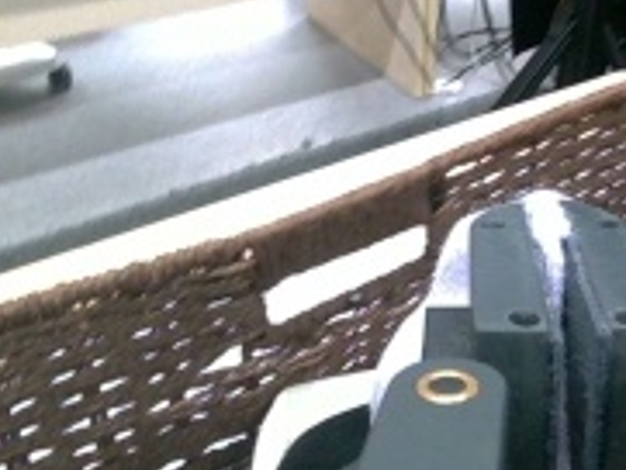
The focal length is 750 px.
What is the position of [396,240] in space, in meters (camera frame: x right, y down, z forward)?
(0.037, 0.002, 0.324)

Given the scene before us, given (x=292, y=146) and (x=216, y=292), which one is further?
(x=292, y=146)

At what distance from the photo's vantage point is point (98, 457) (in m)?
0.301

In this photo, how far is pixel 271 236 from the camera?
0.945 ft

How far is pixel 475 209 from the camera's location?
33.3 centimetres

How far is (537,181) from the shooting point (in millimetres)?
346

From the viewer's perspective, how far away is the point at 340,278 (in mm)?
316

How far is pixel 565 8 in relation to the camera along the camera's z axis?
1.470 m

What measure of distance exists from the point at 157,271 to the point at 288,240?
0.049 metres

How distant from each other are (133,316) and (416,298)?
0.124 metres

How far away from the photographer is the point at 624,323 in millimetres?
77

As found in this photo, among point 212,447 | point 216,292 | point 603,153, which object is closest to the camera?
point 216,292

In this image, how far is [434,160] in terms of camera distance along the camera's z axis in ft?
1.023

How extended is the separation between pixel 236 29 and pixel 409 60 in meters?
0.583

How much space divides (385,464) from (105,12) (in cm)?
147.1

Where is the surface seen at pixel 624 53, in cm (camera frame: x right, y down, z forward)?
(66.2, -39.0, 150.7)

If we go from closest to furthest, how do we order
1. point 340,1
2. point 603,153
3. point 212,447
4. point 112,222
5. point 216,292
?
point 216,292 < point 212,447 < point 603,153 < point 112,222 < point 340,1

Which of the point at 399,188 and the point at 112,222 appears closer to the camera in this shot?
the point at 399,188

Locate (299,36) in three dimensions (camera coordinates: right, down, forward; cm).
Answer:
(-2.9, -54.1, 208.2)

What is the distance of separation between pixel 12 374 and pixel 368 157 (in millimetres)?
312

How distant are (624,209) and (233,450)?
236 millimetres

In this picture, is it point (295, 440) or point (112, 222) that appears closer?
point (295, 440)

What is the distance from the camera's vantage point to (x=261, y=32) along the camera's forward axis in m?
2.116
